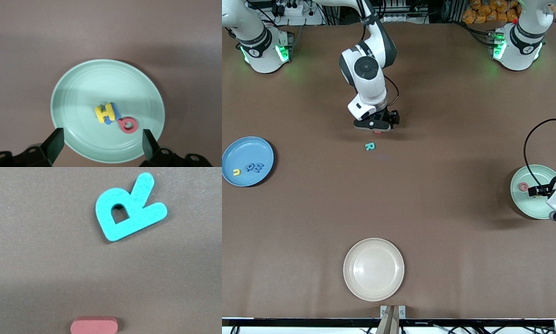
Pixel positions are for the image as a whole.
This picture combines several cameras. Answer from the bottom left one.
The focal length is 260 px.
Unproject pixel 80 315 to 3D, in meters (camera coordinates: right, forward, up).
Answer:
(-0.017, 0.149, -0.038)

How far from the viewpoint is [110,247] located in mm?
145

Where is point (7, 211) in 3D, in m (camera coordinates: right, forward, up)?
(-0.057, 0.144, 0.022)

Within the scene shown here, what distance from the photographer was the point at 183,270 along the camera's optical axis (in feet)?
0.48

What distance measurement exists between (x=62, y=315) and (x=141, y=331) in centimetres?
4.7

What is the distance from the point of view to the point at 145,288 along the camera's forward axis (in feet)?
0.48

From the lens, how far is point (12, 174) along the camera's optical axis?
0.467ft

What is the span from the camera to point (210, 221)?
14.4 cm

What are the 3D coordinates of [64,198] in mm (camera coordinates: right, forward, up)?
(-25, 143, 28)

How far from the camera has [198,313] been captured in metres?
0.15

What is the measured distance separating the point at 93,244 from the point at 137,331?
0.182ft

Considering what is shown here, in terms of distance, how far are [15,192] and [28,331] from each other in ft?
0.26

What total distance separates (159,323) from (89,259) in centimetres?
5.4

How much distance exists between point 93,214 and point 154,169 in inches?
1.56

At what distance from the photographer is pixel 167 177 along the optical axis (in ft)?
0.47

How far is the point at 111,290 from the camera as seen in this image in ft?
0.48

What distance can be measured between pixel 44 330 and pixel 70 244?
0.174 ft

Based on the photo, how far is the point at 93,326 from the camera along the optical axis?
14.1cm
